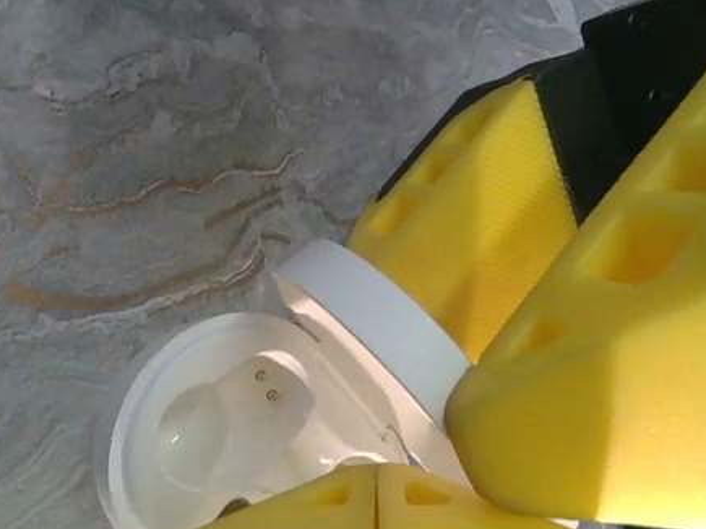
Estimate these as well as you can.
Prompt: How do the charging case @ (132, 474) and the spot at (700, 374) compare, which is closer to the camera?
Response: the spot at (700, 374)

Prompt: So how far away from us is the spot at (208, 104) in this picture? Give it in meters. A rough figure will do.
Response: 0.13 m

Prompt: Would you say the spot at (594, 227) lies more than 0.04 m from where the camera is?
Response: yes

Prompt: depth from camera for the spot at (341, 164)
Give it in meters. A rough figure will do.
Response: 0.16 m

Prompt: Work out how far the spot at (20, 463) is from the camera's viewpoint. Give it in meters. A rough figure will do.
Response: 0.10 m

